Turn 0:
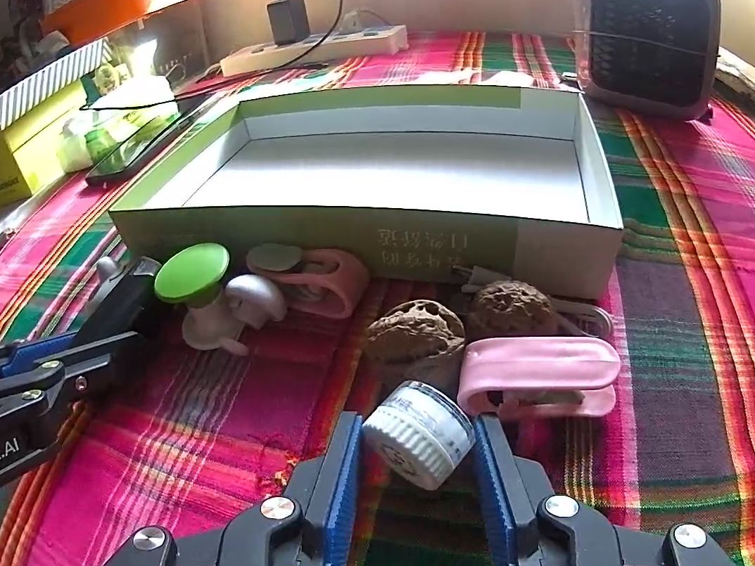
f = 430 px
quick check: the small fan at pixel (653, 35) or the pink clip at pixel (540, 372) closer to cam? pink clip
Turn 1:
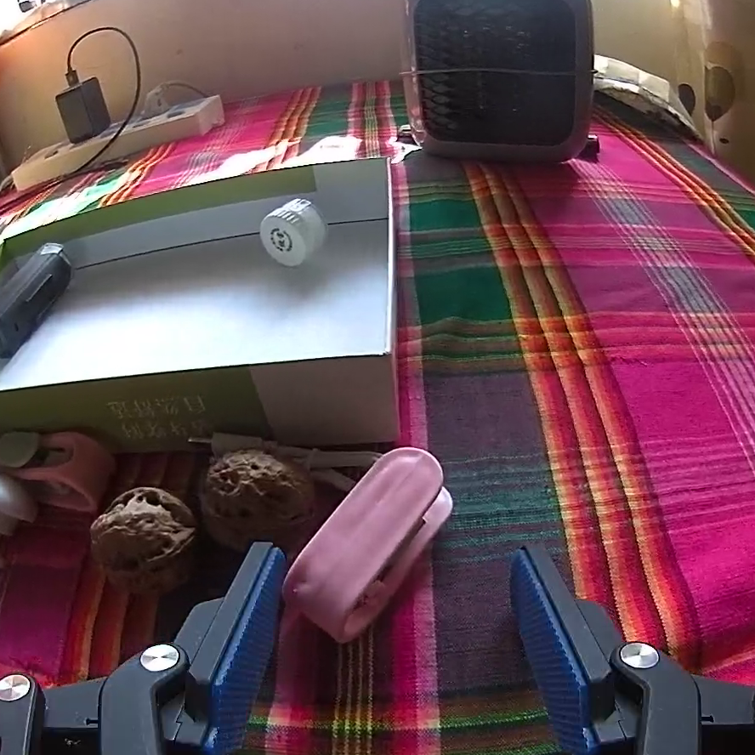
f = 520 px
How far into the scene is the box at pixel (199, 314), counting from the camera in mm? 213
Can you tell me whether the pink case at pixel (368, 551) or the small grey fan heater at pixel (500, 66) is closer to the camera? pink case
